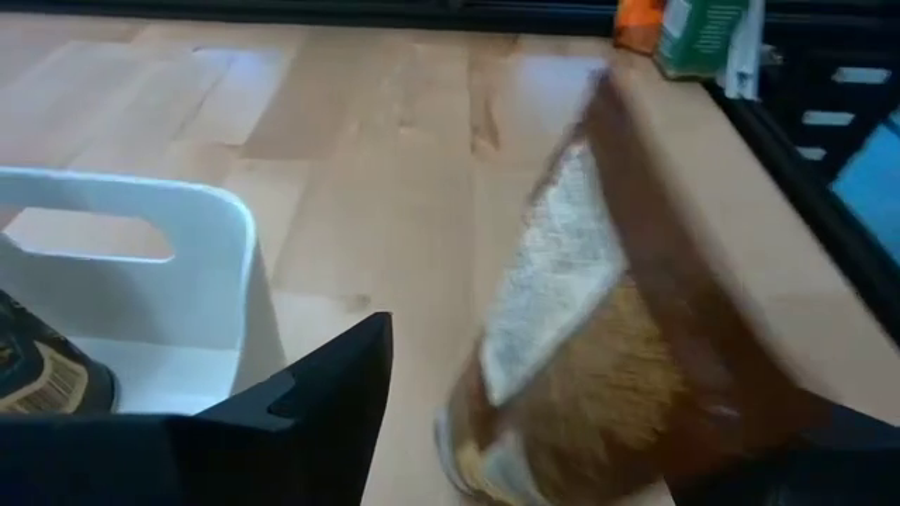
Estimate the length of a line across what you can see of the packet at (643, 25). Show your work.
Physical size ≈ 3.9 cm
Edges: (614, 20), (660, 28)
Size in pixels = √((660 − 614)² + (28 − 20)²) = 47 px
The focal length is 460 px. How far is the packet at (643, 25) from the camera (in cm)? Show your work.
Distance from the camera = focal length × physical size / size in pixels = 460 × 3.9 / 47 = 38.2 cm
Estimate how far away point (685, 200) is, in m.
0.262
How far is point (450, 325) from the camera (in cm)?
19.7
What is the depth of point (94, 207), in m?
0.134
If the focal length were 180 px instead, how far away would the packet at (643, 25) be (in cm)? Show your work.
Distance from the camera = focal length × physical size / size in pixels = 180 × 3.9 / 47 = 14.9 cm
